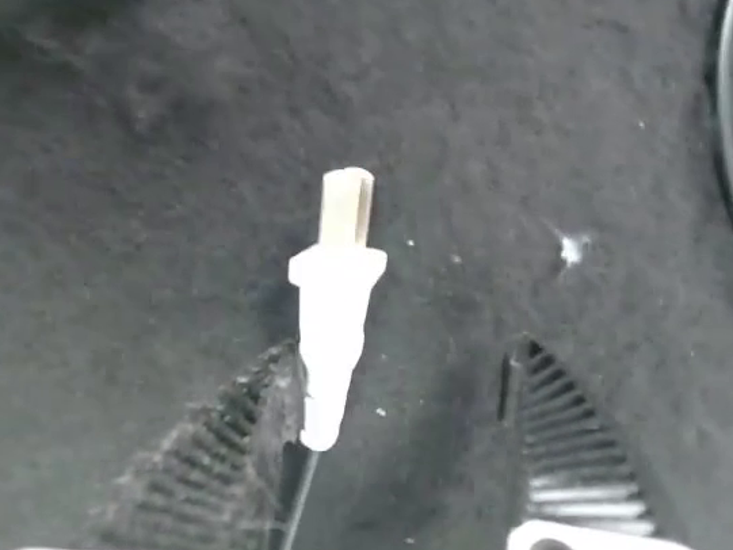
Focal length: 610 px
Q1. Which is the more faraway one, the white two-prong plug at (338, 302) or the point at (411, 526)?
A1. point at (411, 526)

Q2. Give me the direct distance from the point at (411, 526) to the white two-prong plug at (338, 302). In meters, please. Just the number.
A2. 0.060

Q3. How far do you reckon the point at (251, 29) is from the point at (259, 130) (meters)? Just the number.
A3. 0.017

Q4. Tell me how far into the scene the point at (251, 29) sits, measured from the camera. In meters, please. Just the number.
A4. 0.109

Q5. How far is the point at (714, 149) from the point at (278, 350) (meters)? Just the number.
A5. 0.106

Q6. Between the point at (50, 491) and the point at (714, 149), which is further from where the shot was taken?
A6. point at (714, 149)

